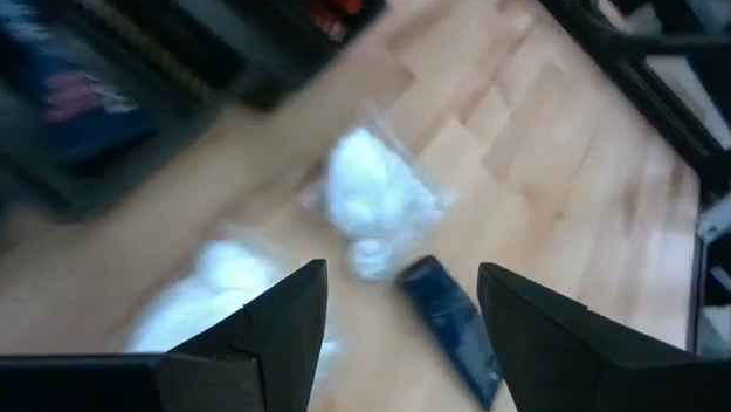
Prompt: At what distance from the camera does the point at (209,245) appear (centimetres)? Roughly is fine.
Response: about 18 cm

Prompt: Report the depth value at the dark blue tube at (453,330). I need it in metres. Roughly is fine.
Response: about 0.23 m

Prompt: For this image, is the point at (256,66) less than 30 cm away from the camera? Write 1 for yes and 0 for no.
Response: 1

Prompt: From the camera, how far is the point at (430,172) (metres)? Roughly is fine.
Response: about 0.29 m

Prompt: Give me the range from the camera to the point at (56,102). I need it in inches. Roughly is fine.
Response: about 7 in

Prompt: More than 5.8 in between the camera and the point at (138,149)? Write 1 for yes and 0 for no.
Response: 1

